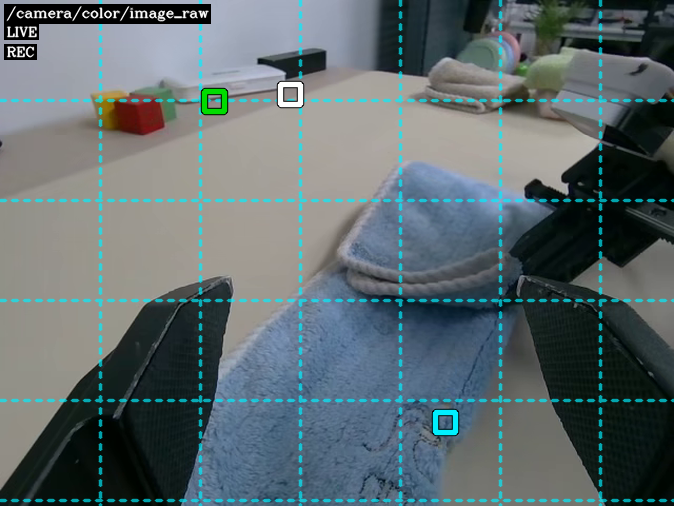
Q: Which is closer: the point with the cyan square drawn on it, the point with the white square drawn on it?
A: The point with the cyan square drawn on it.
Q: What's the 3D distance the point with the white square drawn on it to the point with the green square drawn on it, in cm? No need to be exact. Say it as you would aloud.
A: Thirteen centimetres.
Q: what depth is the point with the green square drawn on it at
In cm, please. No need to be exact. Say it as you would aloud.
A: Sixty-five centimetres.
